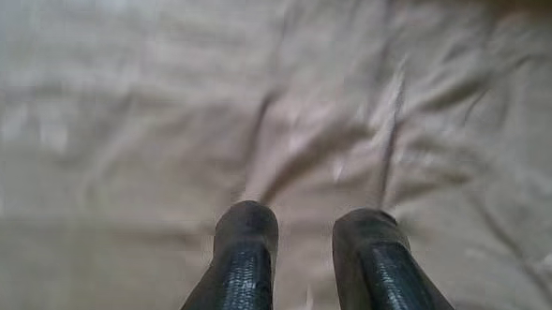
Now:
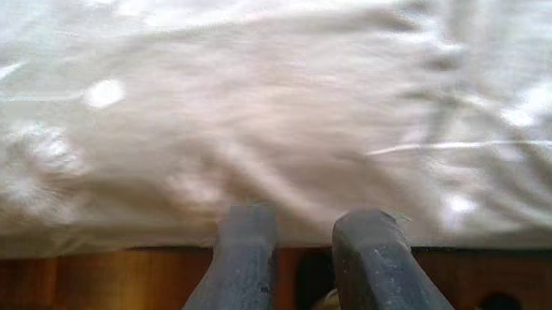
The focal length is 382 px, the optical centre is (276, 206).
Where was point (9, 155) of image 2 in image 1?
out of view
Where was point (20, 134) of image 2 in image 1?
out of view
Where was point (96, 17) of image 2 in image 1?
out of view
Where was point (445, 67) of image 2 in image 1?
hidden
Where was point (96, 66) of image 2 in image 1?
out of view
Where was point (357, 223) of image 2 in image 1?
on the gripper
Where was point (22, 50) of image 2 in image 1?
out of view
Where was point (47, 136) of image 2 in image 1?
out of view
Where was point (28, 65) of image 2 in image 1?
out of view
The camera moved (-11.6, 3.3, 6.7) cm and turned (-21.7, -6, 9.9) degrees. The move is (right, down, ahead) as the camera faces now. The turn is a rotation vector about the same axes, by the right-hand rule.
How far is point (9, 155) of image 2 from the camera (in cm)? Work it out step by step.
In image 1: out of view, so can't triangulate
Estimated depth ≈ 26.4 cm
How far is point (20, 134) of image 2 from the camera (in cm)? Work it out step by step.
In image 1: out of view, so can't triangulate
Estimated depth ≈ 26.3 cm
